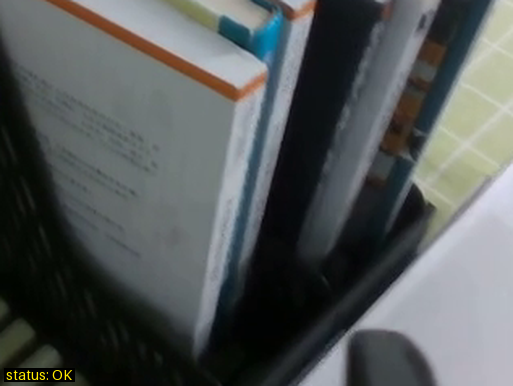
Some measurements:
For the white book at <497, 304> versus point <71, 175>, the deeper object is the white book at <497, 304>.
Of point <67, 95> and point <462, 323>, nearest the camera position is point <67, 95>.
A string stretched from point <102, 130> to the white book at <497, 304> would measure 268 mm.
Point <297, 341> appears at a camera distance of 492 mm.
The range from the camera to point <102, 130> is 422 mm.
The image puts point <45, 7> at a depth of 381 mm.
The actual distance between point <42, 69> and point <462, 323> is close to 283 mm.
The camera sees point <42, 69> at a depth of 414 mm.
